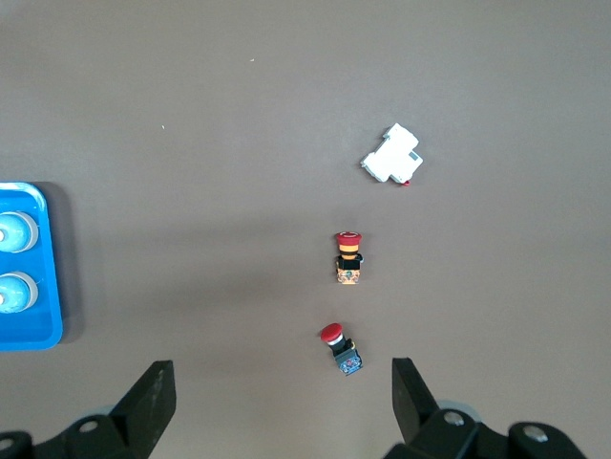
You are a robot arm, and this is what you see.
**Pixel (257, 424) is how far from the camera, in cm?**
Pixel (257, 424) sits about 63.5 cm away.

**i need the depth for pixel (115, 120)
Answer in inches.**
I'd say 21.9 in.

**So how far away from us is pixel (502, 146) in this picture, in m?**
Roughly 0.564 m.

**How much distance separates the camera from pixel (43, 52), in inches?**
It's roughly 21.3 in from the lens.

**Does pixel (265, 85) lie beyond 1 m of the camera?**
no

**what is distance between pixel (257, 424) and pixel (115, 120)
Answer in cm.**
~54.7 cm

